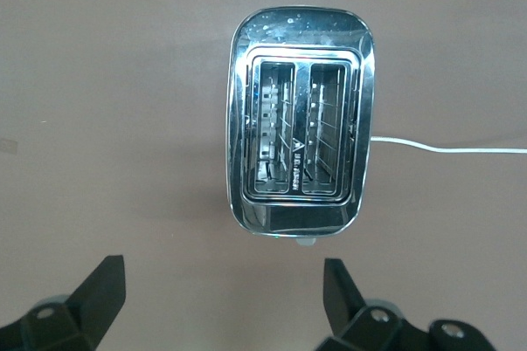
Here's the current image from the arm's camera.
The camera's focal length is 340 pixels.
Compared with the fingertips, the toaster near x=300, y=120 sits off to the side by 6.6 cm right.
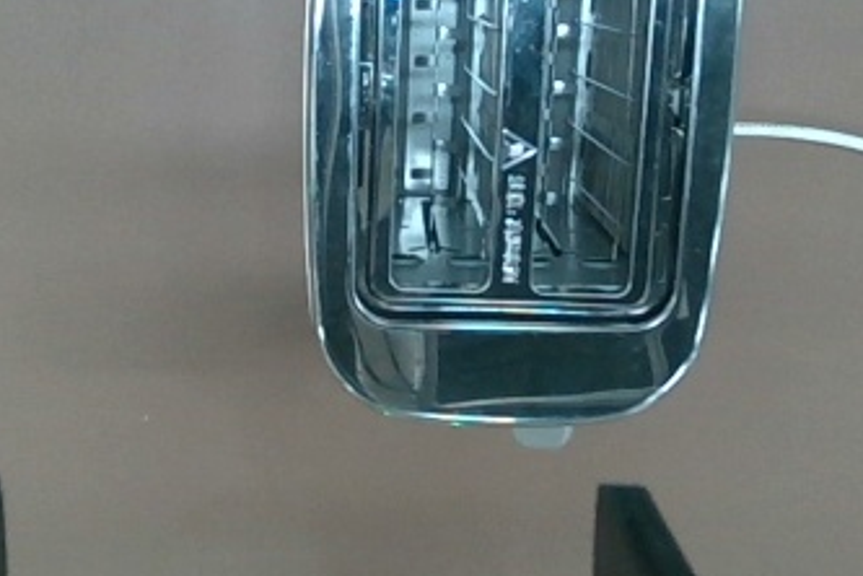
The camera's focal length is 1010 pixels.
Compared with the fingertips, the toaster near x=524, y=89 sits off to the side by 6.6 cm right.
